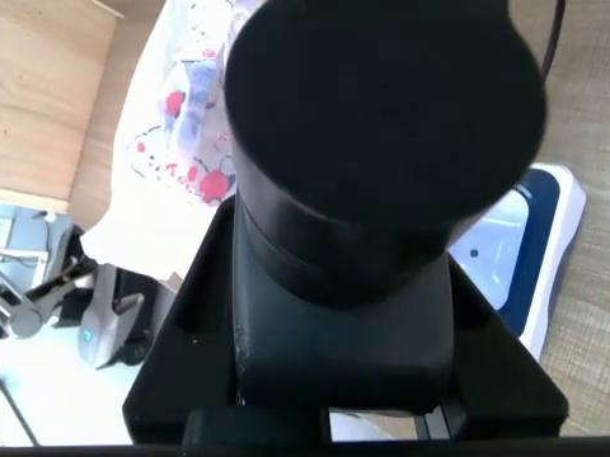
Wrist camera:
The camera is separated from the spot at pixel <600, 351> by 227 millimetres.
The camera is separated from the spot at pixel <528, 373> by 78 millimetres.
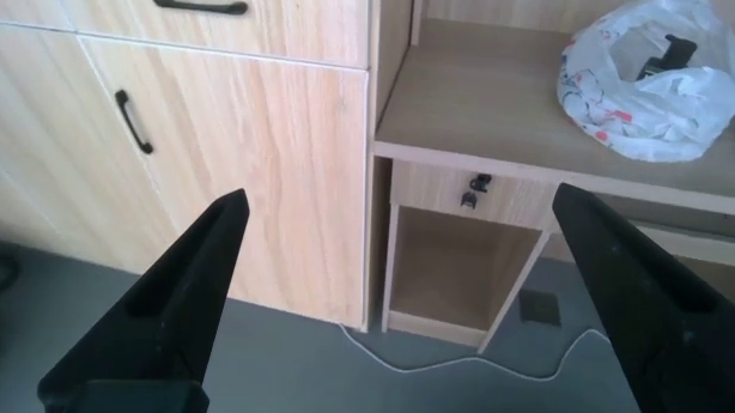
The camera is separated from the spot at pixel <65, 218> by 965 millimetres.
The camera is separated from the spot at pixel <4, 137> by 785 millimetres.
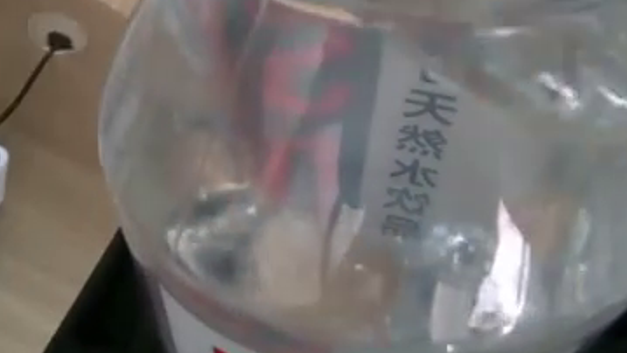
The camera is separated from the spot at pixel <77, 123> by 487 millimetres.
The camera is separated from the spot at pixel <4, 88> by 467 millimetres.
